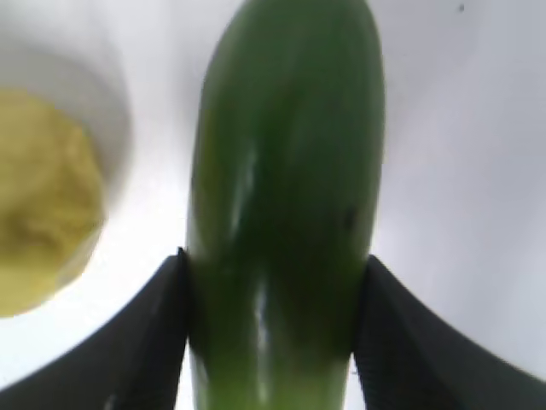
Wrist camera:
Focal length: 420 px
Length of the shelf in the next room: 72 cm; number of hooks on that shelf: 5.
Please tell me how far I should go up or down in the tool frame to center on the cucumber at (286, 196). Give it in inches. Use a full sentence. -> In the tool frame, the up-or-down offset from the tool line to the cucumber at (286, 196) is 1.4 inches up.
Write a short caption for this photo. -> Gripper at a long green vegetable
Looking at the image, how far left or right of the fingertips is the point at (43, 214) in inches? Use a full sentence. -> The side offset from the fingertips to the point at (43, 214) works out to 2.2 inches left.
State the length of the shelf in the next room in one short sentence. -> The shelf in the next room is 72 cm long.
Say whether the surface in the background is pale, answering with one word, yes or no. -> Yes
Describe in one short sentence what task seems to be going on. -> The gripper seems to be picking up or putting down an item of produce.
